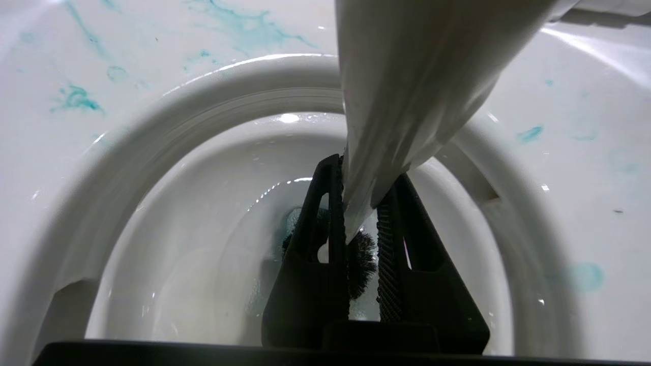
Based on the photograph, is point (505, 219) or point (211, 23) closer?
point (211, 23)

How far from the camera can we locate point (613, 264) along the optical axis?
0.571 ft

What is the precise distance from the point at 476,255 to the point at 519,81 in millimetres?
125

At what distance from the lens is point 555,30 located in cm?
18.4

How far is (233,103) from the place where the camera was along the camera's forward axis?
0.200 meters

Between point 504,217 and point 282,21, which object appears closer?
point 282,21

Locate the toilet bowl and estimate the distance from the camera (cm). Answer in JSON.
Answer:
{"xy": [152, 126], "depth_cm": 17.8}

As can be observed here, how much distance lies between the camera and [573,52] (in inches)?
7.23

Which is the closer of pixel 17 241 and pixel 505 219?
pixel 17 241

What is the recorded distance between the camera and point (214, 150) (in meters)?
0.234

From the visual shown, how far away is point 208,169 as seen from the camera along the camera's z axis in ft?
0.795

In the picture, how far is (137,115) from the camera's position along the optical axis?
168mm

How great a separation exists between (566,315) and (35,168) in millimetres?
286

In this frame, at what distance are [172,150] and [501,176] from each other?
0.200m

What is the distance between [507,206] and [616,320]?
3.05 inches

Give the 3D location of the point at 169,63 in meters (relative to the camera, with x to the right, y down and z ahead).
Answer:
(-0.082, -0.062, 0.170)

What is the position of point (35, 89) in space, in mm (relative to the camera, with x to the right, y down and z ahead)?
(-147, -47, 164)

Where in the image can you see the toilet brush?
[407,101]

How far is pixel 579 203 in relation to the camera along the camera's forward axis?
6.93 inches
